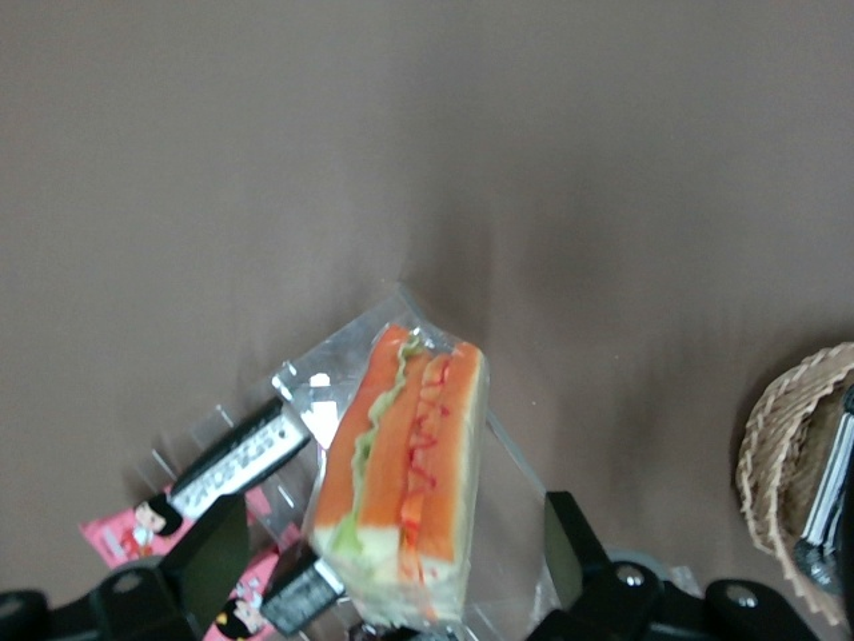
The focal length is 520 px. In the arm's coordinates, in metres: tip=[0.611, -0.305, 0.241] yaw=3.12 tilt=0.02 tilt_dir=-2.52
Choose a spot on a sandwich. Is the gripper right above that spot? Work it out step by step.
Sandwich: pixel (392, 524)
Where the gripper would land: (400, 497)
Error right in the image ≈ -0.002 m
Error up in the image ≈ -0.004 m
Image right, in the arm's axes = (cos(yaw), sin(yaw)) = (cos(3.12), sin(3.12)) = (-1.000, 0.022)
Image up, in the arm's axes = (-sin(yaw), cos(yaw)) = (-0.022, -1.000)
Move = error right × image right + error up × image up = -0.002 × (-1.000, 0.022) + (-0.004) × (-0.022, -1.000) = (0.002, 0.004) m
Target = tip + move = (0.611, -0.305) + (0.002, 0.004) = (0.613, -0.301) m
Length of the move = √(0.002² + 0.004²) = 0.004 m
Lined up (within 0.02 m)? 0.004 < 0.02, so yes
